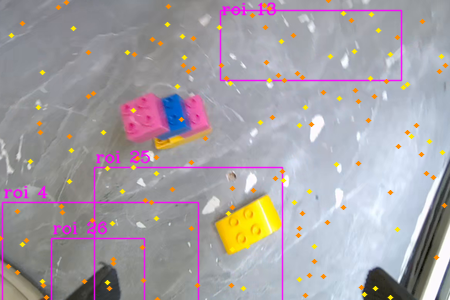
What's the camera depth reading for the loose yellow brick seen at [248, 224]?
Roughly 0.255 meters.

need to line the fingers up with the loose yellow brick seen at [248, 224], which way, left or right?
Hmm, right.

